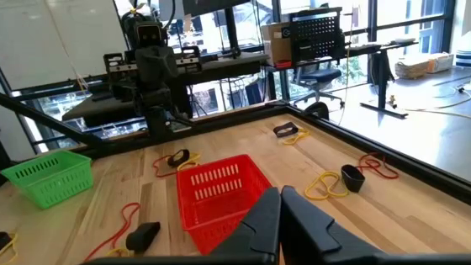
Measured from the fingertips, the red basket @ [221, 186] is 33 cm away.
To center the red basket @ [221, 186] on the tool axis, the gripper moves 7 cm to the left and 15 cm down.
